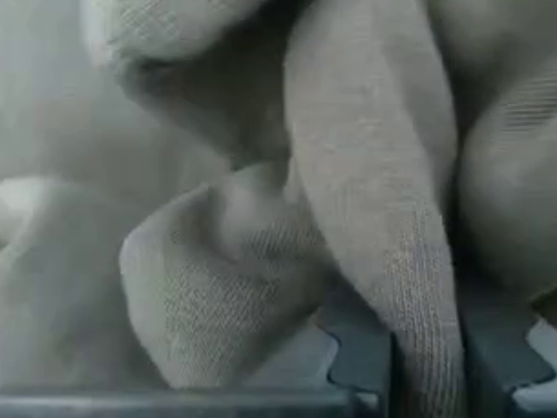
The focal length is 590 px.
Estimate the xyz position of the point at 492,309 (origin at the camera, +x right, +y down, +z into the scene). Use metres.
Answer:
(0.028, 0.013, 0.076)

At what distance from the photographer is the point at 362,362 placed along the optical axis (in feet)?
0.208

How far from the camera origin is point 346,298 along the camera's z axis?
8.1 centimetres

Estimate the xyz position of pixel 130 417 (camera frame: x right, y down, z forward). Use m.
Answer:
(-0.008, 0.012, 0.037)

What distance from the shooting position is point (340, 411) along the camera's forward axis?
0.115 feet

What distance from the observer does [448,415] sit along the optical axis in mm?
75

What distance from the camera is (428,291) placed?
7.7 centimetres

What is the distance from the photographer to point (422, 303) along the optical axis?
0.253 feet

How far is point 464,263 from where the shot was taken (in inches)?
3.71

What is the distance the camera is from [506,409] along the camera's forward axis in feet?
0.203

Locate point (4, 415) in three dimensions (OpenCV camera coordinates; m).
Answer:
(-0.016, 0.012, 0.038)

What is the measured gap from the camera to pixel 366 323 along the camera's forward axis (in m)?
0.073
